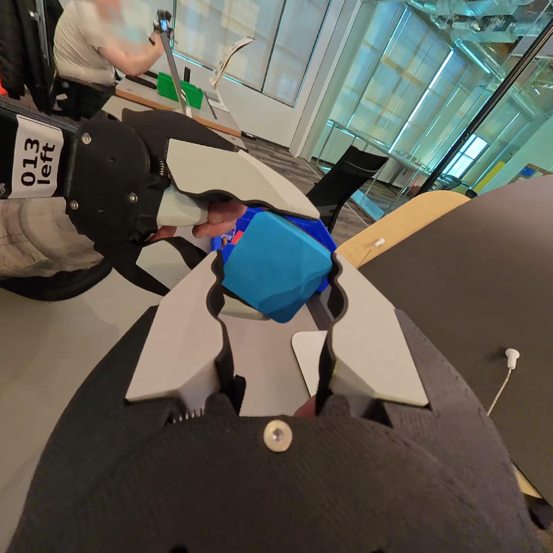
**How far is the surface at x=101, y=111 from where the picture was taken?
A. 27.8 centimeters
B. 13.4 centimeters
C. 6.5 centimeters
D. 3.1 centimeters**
B

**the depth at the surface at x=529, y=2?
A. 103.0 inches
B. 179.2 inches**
A

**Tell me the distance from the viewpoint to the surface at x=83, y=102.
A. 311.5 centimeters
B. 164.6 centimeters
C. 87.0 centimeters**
B

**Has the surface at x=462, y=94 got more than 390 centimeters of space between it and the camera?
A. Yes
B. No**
A

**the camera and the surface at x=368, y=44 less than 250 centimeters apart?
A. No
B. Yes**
A

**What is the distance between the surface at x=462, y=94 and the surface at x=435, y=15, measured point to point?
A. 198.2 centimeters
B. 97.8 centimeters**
A

